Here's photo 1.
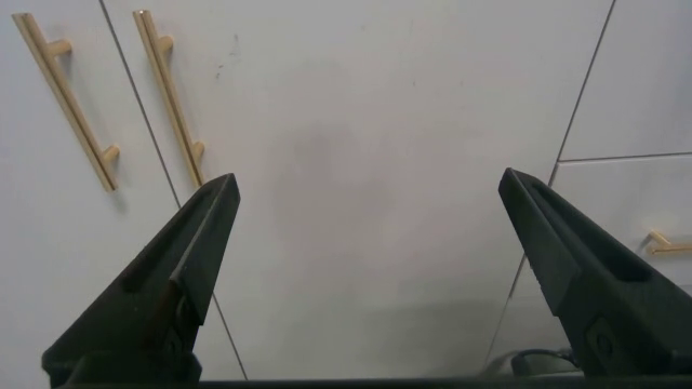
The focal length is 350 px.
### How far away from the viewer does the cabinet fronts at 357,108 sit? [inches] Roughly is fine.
12 inches

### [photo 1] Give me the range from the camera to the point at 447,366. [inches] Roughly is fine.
23 inches

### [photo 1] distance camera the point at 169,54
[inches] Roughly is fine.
10 inches

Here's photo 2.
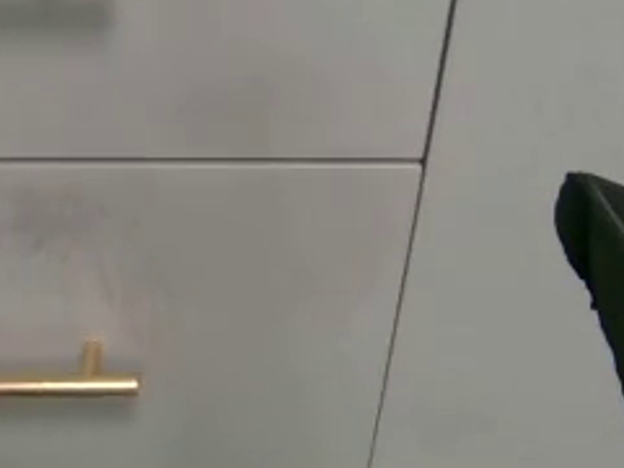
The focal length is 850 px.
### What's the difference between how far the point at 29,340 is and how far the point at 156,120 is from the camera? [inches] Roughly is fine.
3 inches

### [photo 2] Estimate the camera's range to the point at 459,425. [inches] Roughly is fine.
21 inches

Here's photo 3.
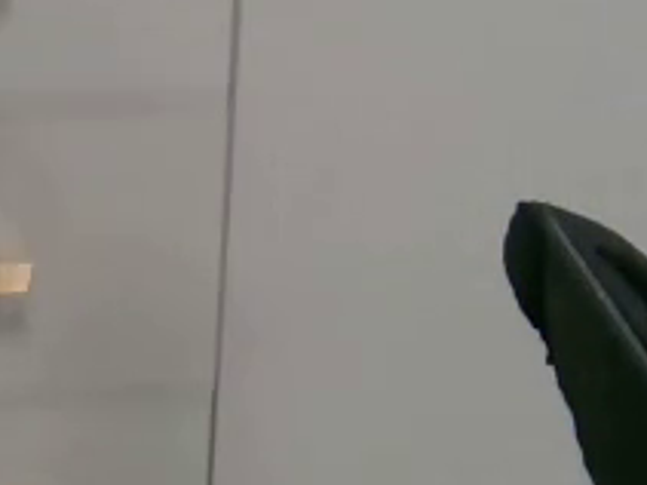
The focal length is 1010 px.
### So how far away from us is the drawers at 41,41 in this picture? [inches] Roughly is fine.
24 inches

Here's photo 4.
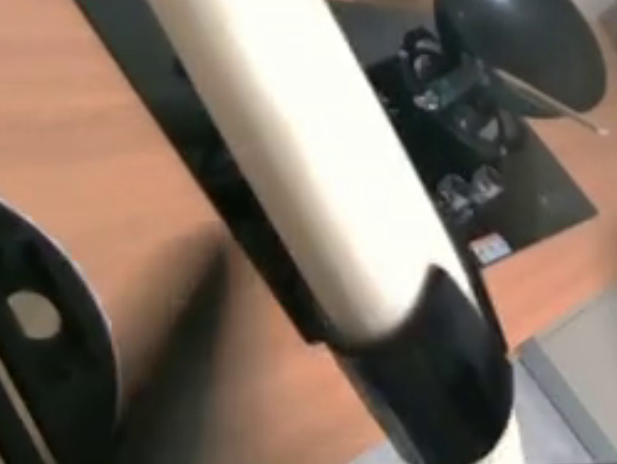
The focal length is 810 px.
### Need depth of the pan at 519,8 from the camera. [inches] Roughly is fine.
41 inches

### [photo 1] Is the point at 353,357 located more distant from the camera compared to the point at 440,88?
yes

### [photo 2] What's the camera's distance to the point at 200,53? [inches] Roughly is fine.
13 inches

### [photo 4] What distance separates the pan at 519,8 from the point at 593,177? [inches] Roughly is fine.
10 inches

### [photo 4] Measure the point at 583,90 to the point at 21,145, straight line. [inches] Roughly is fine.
29 inches

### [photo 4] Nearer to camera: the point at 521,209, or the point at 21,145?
the point at 21,145

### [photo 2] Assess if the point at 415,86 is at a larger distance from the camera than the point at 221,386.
no

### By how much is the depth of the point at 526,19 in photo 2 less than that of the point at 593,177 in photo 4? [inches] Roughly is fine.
28 inches

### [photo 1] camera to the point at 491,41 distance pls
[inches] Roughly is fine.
11 inches

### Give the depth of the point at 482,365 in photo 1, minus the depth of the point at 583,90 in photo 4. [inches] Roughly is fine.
-17 inches

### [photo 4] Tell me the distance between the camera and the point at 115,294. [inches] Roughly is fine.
21 inches

